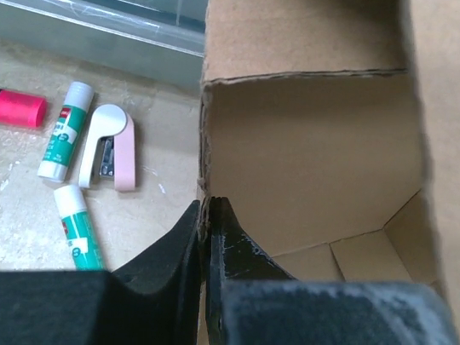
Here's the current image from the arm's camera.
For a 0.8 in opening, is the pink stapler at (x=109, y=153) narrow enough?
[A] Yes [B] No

B

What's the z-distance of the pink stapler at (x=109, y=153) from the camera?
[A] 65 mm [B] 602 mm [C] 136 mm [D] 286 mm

D

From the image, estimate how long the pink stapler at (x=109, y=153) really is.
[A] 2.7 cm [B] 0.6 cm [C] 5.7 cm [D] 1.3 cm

C

